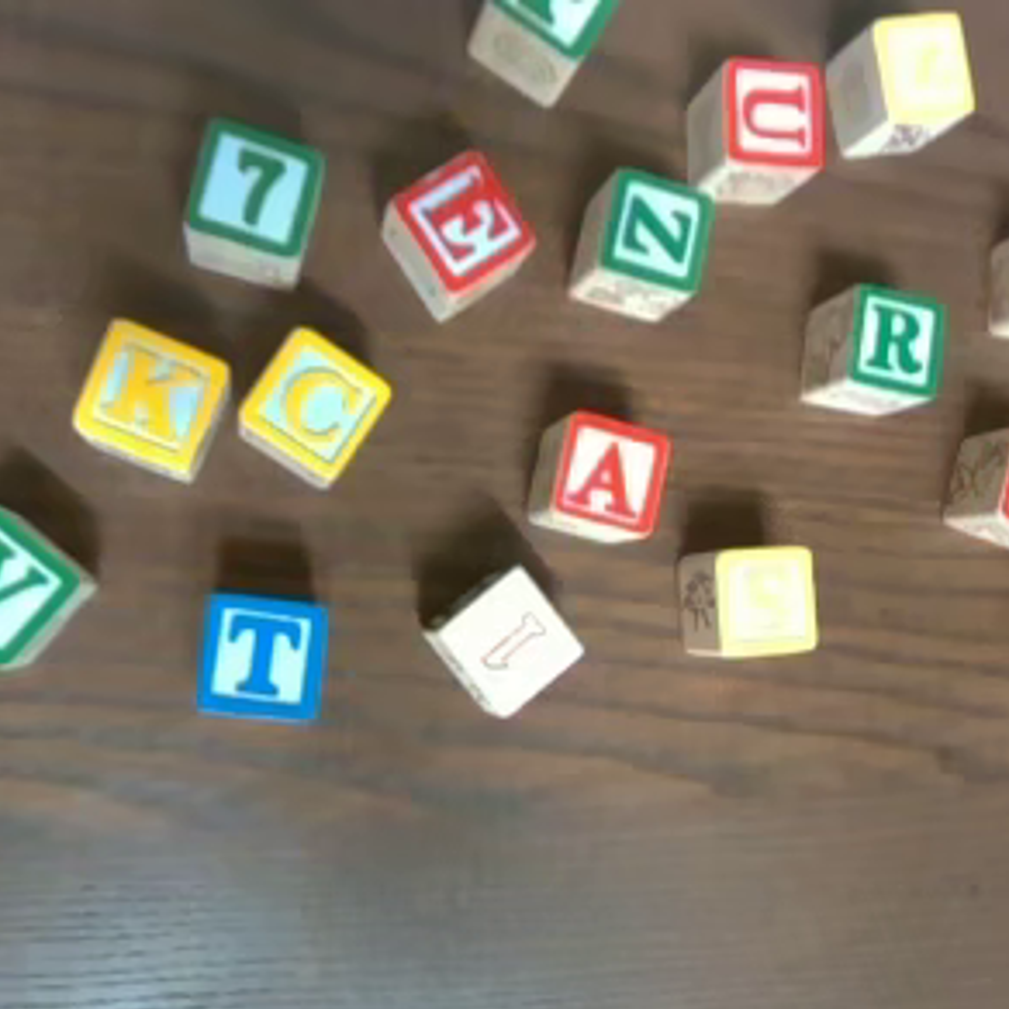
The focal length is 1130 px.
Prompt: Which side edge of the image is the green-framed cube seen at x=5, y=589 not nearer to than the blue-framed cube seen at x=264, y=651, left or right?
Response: Right

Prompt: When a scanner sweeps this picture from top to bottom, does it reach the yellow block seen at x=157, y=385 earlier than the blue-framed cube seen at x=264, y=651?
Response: Yes

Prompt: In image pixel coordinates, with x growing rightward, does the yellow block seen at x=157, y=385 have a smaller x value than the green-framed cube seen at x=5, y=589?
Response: No

